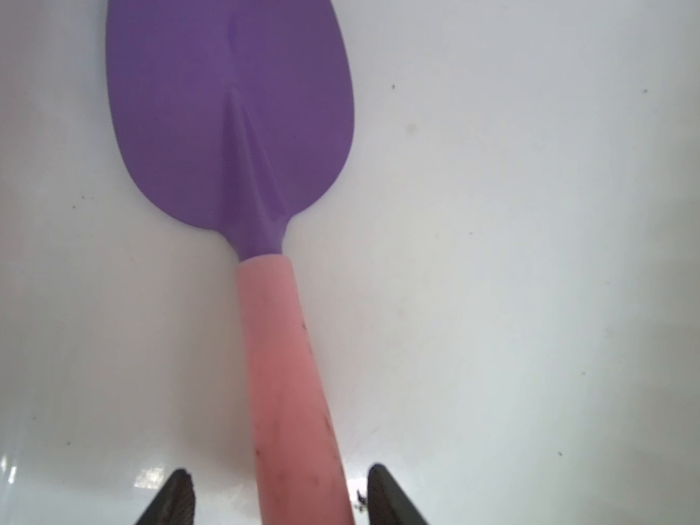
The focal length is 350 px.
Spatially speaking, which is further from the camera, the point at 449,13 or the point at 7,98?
the point at 449,13

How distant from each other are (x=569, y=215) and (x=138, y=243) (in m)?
0.15

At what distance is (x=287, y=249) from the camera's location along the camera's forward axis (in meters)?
0.11

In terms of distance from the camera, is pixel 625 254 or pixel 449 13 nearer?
pixel 449 13

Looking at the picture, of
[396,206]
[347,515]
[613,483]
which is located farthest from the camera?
[613,483]

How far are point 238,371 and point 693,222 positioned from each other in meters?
0.17

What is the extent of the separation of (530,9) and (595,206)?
2.72 inches

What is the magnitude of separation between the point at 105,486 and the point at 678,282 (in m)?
0.21

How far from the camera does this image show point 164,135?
0.10 meters

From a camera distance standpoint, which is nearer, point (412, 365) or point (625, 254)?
point (412, 365)

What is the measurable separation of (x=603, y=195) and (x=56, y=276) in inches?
7.42

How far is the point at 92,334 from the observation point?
0.304ft

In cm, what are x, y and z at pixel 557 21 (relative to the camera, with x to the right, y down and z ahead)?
(7.0, -7.8, 14.6)

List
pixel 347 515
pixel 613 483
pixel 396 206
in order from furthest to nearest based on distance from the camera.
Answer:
pixel 613 483, pixel 396 206, pixel 347 515

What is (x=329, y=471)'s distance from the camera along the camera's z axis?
75mm

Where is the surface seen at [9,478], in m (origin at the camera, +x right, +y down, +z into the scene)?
(-0.100, 0.060, 0.084)

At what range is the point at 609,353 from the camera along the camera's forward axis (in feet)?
0.51

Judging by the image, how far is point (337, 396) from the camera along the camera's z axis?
0.12m

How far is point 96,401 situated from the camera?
0.304 ft

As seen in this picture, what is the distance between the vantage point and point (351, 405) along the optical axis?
120mm

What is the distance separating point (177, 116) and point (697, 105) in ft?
0.60

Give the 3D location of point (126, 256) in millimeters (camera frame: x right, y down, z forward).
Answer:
(-68, -2, 96)

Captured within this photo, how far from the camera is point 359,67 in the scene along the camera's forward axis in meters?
0.12
